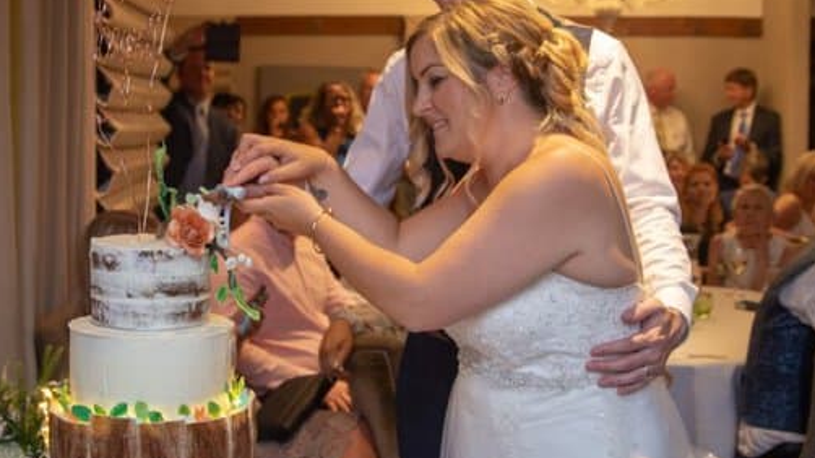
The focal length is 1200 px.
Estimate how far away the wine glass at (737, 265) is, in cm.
445.3
